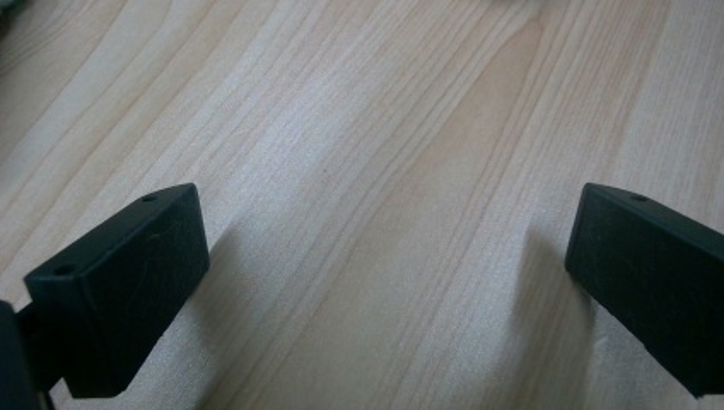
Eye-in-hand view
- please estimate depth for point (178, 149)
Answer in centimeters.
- Somewhere near 10.9 cm.
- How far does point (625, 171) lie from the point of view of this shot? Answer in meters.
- It's roughly 0.107 m from the lens.
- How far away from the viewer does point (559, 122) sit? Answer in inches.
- Point (559, 122) sits about 4.4 in away.
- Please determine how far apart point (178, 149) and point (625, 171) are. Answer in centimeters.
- My estimate is 13.1 cm.
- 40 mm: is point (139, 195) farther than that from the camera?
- Yes.
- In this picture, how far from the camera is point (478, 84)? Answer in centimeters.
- 11.8 cm or so.
